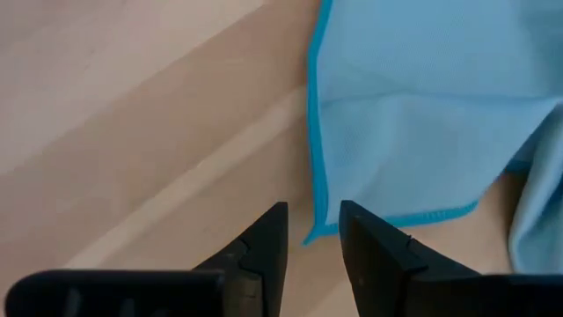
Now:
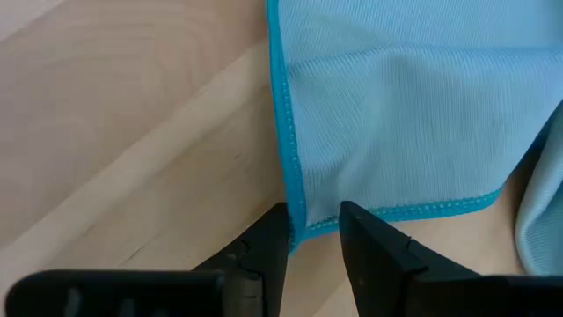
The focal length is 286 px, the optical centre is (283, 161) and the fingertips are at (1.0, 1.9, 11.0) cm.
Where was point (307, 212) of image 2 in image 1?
[327, 212]
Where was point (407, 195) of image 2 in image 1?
[409, 205]
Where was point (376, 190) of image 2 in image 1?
[384, 199]
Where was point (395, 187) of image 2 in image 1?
[400, 197]
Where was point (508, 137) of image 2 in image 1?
[488, 159]
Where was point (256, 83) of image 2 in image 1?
[295, 116]
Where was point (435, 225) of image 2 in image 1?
[439, 231]
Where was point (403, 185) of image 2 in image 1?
[406, 196]
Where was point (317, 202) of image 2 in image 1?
[334, 205]
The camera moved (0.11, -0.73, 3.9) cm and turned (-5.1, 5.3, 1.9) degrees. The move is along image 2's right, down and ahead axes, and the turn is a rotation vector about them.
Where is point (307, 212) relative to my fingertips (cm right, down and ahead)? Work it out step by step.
In image 1: (327, 212)
Lens distortion: small
With the camera's turn undone = (327, 212) rotated by (5.1, -5.3, -1.9) degrees = (301, 185)
Parallax in y = 185 - 212 = -27 px
Pixels from centre = 185 - 161 = 24 px
Depth = (focal length * move down - pixels from centre * move ahead) / parallax = (286 * (-0.73) - 24 * 3.9) / (-27) = (-208.78 - 93.6) / (-27) = -302.38 / (-27) = 11.2 cm
Right of the camera = (x - centre x) * depth / focal length = (307 - 283) * 11.2 / 286 = 0.9 cm
Down from the camera = (y - centre y) * depth / focal length = (212 - 161) * 11.2 / 286 = 2.0 cm
From the fingertips = (right, down, depth) - fingertips = (0.9, 2.0, 11.2) - (1.0, 1.9, 11.0) = (-0.1, 0.1, 0.2) cm
Between the fingers? yes
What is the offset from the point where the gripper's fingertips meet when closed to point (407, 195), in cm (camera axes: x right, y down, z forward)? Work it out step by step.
In image 1: (409, 205)
Lens distortion: small
With the camera's turn undone = (409, 205) rotated by (5.1, -5.3, -1.9) degrees = (379, 175)
Parallax in x = 379 - 407 = -28 px
Pixels from centre = 379 - 283 = 96 px
Depth = (focal length * move right - pixels from centre * move ahead) / parallax = (286 * 0.11 - 96 * 3.9) / (-28) = (31.46 - 374.4) / (-28) = -342.94 / (-28) = 12.2 cm
Right of the camera = (x - centre x) * depth / focal length = (407 - 283) * 12.2 / 286 = 5.3 cm
Down from the camera = (y - centre y) * depth / focal length = (195 - 161) * 12.2 / 286 = 1.5 cm
From the fingertips = (right, down, depth) - fingertips = (5.3, 1.5, 12.2) - (1.0, 1.9, 11.0) = (4.3, -0.4, 1.2) cm
Between the fingers? maybe
